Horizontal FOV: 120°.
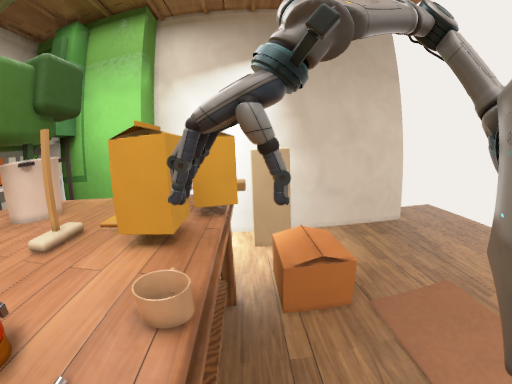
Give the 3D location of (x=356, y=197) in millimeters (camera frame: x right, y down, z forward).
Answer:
(1364, 75, 3135)

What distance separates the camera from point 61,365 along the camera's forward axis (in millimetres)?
202

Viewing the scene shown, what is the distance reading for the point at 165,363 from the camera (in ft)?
0.832

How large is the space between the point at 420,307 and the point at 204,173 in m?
1.603

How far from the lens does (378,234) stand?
8.918ft

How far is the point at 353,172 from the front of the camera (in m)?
3.074

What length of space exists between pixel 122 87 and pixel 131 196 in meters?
2.423

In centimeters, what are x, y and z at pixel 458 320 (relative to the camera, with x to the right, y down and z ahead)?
(128.9, 81.8, 102.5)

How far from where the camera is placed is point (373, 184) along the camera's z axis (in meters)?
3.115

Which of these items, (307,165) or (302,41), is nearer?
(302,41)

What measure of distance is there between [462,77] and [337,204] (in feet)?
9.712

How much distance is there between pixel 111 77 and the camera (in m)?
2.317

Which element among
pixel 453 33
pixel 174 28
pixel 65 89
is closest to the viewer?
pixel 453 33

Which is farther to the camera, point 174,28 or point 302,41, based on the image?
point 174,28

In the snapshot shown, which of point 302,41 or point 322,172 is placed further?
point 322,172

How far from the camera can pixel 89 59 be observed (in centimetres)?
224.7

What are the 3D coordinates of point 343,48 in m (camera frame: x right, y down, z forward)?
(0.098, -0.161, 0.230)

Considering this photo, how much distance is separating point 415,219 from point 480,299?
7.083ft

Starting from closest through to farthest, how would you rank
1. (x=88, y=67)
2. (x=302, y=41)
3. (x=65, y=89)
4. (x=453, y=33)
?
(x=302, y=41) < (x=453, y=33) < (x=65, y=89) < (x=88, y=67)

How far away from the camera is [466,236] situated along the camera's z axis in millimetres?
2239

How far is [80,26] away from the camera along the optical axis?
197.8 cm

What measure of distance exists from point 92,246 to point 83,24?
339.5cm

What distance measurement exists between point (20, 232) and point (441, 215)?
15.581 ft
